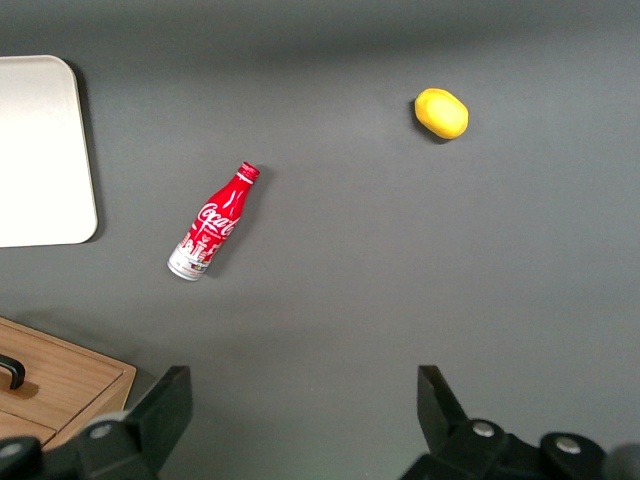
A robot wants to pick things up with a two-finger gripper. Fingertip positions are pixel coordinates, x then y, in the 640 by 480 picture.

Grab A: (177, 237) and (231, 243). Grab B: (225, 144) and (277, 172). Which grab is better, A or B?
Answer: A

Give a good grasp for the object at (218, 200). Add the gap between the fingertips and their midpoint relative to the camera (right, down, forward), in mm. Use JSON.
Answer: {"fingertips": [[198, 206], [238, 234]], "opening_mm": 72, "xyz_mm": [-158, -30, 576]}

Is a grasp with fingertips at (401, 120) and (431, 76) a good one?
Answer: No

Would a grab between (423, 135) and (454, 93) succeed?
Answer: Yes

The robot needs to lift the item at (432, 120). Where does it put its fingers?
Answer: [[424, 136], [454, 92]]

